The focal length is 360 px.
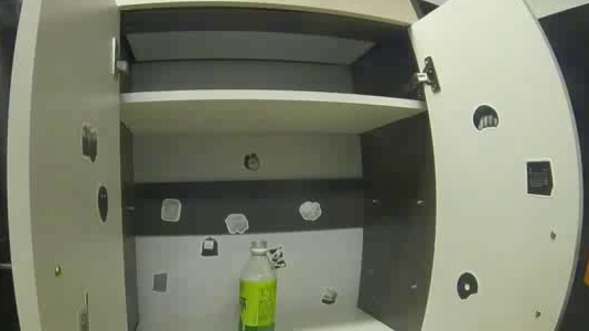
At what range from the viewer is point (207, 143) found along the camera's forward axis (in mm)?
680

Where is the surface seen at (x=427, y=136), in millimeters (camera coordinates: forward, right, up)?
(546, 221, 57)

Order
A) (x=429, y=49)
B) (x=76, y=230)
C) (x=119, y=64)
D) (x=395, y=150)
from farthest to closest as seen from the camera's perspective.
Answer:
1. (x=395, y=150)
2. (x=429, y=49)
3. (x=119, y=64)
4. (x=76, y=230)

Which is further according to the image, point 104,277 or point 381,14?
point 381,14

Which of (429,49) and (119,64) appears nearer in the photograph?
(119,64)

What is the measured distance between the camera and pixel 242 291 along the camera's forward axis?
50.2 cm

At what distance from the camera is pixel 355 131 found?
75.0cm

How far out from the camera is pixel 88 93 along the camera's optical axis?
0.25 m

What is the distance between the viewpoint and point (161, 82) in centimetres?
66.1

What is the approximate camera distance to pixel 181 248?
24.89 inches

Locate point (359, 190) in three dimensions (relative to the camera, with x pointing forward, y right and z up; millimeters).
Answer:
(777, 146, -58)

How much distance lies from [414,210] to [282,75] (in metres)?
0.41

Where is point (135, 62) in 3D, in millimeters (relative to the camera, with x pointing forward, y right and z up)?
(645, -307, 251)

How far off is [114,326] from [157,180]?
0.40m

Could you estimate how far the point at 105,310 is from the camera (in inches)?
9.98

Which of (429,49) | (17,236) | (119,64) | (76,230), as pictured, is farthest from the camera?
(429,49)

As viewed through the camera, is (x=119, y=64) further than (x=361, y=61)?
No

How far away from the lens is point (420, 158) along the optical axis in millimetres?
568

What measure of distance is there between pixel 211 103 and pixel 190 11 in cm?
16.1

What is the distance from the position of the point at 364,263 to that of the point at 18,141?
718 mm

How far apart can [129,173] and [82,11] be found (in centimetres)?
38.9

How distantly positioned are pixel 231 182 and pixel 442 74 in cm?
45.2

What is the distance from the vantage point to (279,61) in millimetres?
752
